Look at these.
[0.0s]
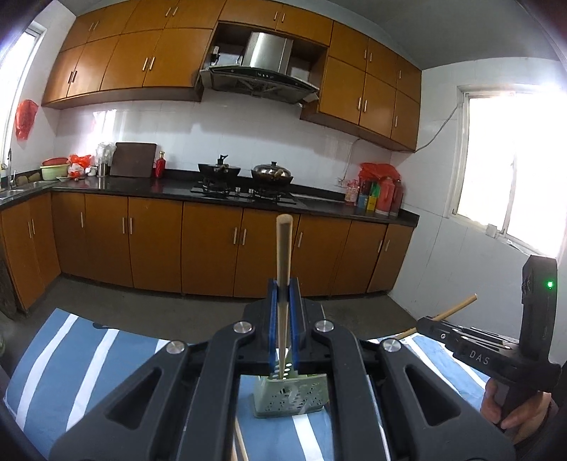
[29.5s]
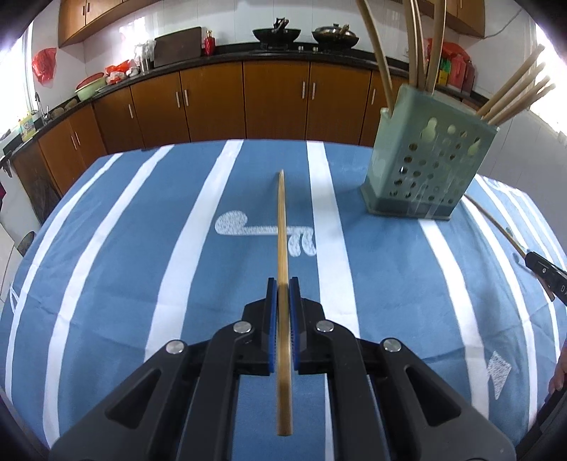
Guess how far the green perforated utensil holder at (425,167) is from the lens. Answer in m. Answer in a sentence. The range from the camera to the green perforated utensil holder at (425,167) is 0.17 meters.
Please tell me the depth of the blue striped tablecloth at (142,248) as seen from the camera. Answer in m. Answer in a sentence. In camera coordinates, the blue striped tablecloth at (142,248) has a depth of 0.18 meters.
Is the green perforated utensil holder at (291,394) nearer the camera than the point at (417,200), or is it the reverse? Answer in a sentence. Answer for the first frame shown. Of the green perforated utensil holder at (291,394) and the point at (417,200), the camera is closer to the green perforated utensil holder at (291,394).
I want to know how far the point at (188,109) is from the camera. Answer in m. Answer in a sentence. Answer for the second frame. The distance between the lens and the point at (188,109) is 1.09 meters.
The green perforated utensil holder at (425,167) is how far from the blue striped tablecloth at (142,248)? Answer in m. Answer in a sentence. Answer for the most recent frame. From the blue striped tablecloth at (142,248) to the green perforated utensil holder at (425,167) it is 0.29 meters.
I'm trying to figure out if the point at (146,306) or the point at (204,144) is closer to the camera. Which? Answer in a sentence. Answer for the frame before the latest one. Of the point at (146,306) and the point at (204,144), nearest the camera position is the point at (146,306).
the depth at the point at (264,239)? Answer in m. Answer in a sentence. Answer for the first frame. The distance from the camera to the point at (264,239) is 1.41 meters.
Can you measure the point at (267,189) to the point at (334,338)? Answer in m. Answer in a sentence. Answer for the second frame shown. The vector from the point at (267,189) to the point at (334,338) has a length of 0.20 meters.
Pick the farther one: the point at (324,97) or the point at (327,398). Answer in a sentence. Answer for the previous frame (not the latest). Given the point at (324,97) and the point at (327,398), the farther one from the lens is the point at (324,97).
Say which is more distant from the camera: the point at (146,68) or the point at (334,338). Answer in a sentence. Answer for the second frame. Comparing the point at (334,338) and the point at (146,68), the more distant object is the point at (146,68).
